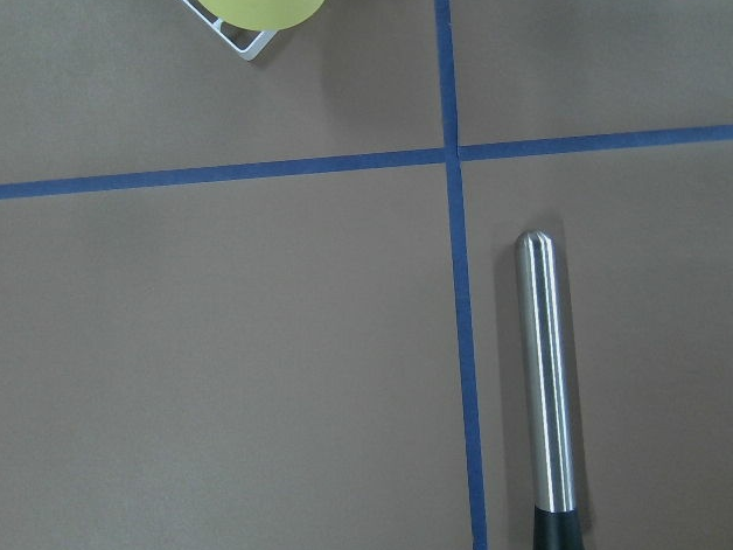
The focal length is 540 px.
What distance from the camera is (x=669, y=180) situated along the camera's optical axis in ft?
1.142

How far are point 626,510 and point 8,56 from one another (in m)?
0.512

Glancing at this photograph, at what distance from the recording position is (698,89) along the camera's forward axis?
0.346 metres

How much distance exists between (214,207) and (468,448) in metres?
0.232

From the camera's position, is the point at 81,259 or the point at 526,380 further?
the point at 81,259

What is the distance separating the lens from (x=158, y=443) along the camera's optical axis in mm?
367

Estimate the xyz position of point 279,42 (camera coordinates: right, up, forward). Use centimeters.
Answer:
(-5.7, 15.3, 35.9)

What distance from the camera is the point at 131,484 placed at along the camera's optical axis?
36.8 cm

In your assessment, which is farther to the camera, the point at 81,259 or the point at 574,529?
the point at 81,259

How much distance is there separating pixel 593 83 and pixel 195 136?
0.860 ft

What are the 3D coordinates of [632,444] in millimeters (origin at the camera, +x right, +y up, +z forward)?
(173, -110, 352)

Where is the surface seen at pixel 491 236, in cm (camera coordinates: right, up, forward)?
(8.2, 2.5, 35.4)

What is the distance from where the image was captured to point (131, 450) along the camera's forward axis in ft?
1.207

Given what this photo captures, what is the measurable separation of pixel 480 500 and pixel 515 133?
0.241 metres

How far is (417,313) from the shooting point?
357mm

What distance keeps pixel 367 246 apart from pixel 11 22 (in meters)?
0.286

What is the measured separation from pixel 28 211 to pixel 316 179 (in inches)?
7.80

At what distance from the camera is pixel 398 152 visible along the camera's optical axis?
14.03 inches

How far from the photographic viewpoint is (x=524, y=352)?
13.64 inches

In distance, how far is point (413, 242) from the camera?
0.357 metres
